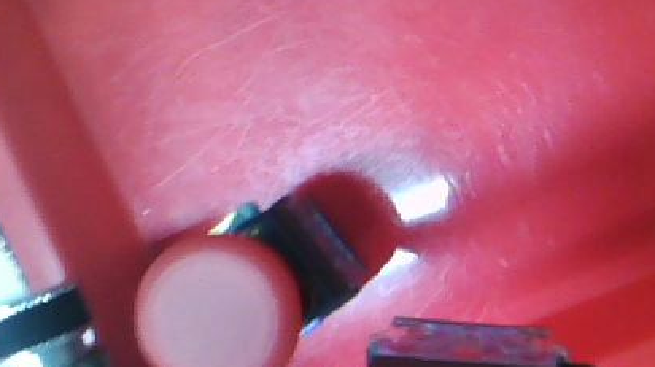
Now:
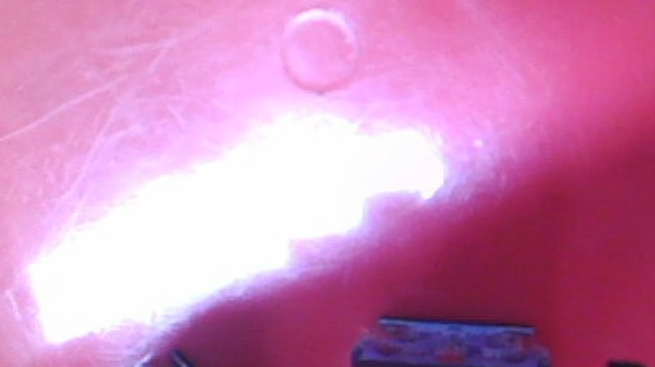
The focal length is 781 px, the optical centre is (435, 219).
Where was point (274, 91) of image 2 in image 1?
[382, 21]
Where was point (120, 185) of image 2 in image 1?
[277, 82]
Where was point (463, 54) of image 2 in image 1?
out of view
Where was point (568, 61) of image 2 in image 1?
[574, 3]
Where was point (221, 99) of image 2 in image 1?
[347, 26]
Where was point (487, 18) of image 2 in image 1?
out of view
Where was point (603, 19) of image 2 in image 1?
out of view
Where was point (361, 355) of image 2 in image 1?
moved
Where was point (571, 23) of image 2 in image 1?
out of view
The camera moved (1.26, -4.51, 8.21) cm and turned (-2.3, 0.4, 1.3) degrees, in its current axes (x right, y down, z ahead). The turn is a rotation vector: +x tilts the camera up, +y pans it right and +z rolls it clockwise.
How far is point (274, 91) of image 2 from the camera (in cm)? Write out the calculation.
Same point in image 1: (382, 21)
Lens distortion: small
Without the rotation = (382, 21) rotated by (2.3, -0.4, -1.3) degrees = (371, -12)
Shift in y = -12 − 91 = -103 px
Pixels from centre = -12 − 219 = -231 px
Depth = (focal length × move down − pixels from centre × move ahead) / shift = (781 × (-4.51) − (-231) × 8.21) / (-103) = (-3522.31 − (-1896.51)) / (-103) = -1625.8 / (-103) = 15.8 cm
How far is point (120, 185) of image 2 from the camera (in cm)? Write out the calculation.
Same point in image 1: (277, 82)
Lens distortion: small
Without the rotation = (277, 82) rotated by (2.3, -0.4, -1.3) degrees = (267, 53)
Shift in x = 267 − 120 = 147 px
Pixels from centre = 267 − 435 = -168 px
Depth = (focal length × move right − pixels from centre × move ahead) / shift = (781 × 1.26 − (-168) × 8.21) / 147 = (984.06 − (-1379.28)) / 147 = 2363.34 / 147 = 16.1 cm
